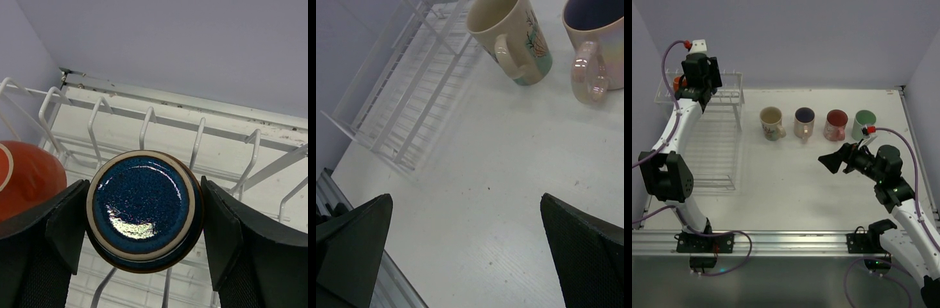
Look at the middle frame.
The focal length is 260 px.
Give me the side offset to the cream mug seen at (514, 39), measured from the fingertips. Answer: Right: 6.5 cm.
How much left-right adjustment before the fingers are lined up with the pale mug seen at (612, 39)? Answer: Right: 15.4 cm.
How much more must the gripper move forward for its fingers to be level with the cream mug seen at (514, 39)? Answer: Around 26.8 cm.
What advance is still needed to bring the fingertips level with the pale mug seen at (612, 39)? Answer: Around 18.8 cm.
